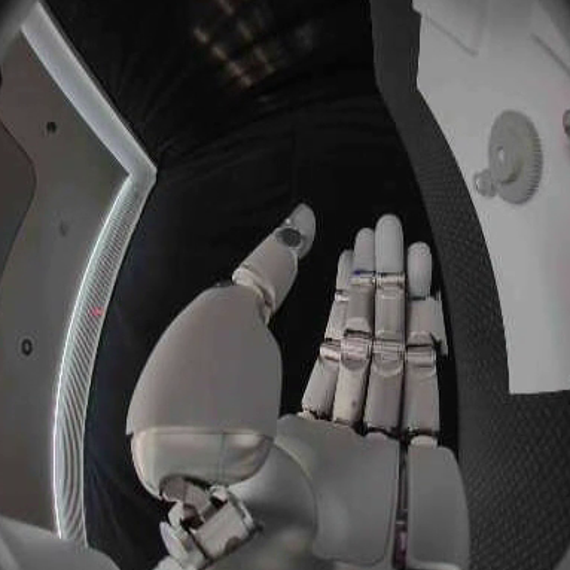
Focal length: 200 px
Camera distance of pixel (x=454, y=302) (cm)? 22.4cm
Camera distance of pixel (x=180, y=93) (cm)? 99.9cm
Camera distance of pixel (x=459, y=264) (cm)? 20.2cm
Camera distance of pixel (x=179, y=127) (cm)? 123.8cm
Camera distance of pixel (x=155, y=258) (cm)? 101.3cm
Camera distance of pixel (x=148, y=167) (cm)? 138.1cm
